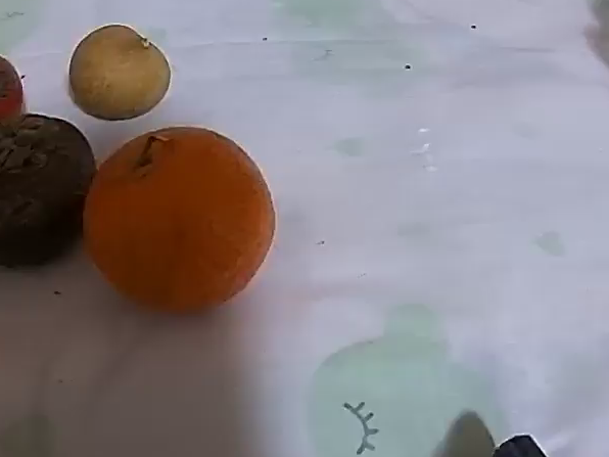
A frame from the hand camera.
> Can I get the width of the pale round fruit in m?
0.029
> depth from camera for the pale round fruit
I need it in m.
0.160
